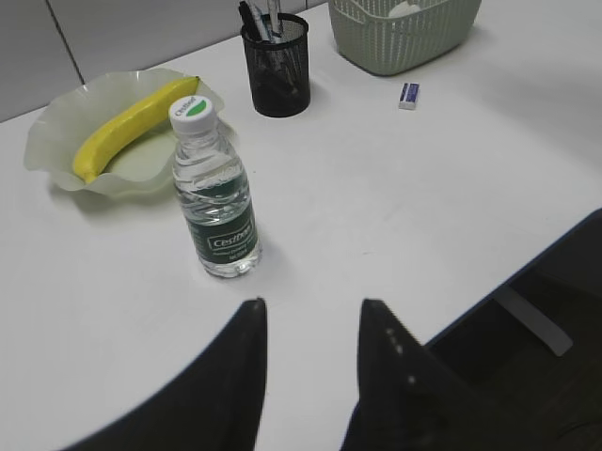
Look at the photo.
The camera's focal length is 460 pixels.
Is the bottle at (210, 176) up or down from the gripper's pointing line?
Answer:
Down
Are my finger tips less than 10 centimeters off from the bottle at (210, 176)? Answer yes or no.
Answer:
No
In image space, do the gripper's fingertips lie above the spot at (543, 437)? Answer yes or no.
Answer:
Yes
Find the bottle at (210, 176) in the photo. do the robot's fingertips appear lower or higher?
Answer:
Lower
